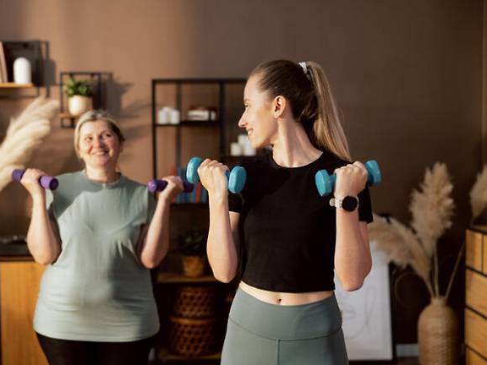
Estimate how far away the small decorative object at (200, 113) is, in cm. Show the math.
Endpoints: (187, 113), (217, 113)
Actual size: about 18.2 cm
Apparent size = 217 - 187 = 30 px
Focal length: about 640 px
Depth = focal length * actual size / apparent size = 640 * 18.2 / 30 = 388.3 cm
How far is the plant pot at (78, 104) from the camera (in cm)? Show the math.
Endpoints: (67, 105), (93, 105)
Actual size: about 15.0 cm
Apparent size = 93 - 67 = 26 px
Depth = focal length * actual size / apparent size = 640 * 15.0 / 26 = 369.2 cm
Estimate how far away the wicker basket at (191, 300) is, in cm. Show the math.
Endpoints: (173, 303), (215, 303)
Actual size: about 24.3 cm
Apparent size = 215 - 173 = 42 px
Depth = focal length * actual size / apparent size = 640 * 24.3 / 42 = 370.3 cm
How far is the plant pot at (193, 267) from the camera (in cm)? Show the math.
Endpoints: (182, 266), (205, 266)
Actual size: about 13.7 cm
Apparent size = 205 - 182 = 23 px
Depth = focal length * actual size / apparent size = 640 * 13.7 / 23 = 381.2 cm
